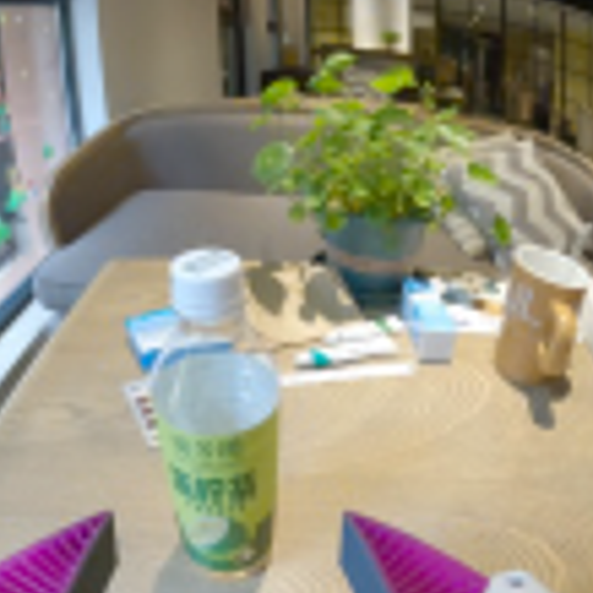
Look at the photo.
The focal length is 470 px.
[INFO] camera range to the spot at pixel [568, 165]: 1.4 m.
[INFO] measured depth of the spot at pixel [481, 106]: 5.6 m.
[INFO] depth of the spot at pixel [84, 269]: 1.1 m.
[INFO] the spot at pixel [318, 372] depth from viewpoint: 0.5 m.
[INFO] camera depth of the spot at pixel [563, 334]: 0.4 m.
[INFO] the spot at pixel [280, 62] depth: 5.3 m.
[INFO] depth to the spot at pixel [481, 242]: 1.3 m.
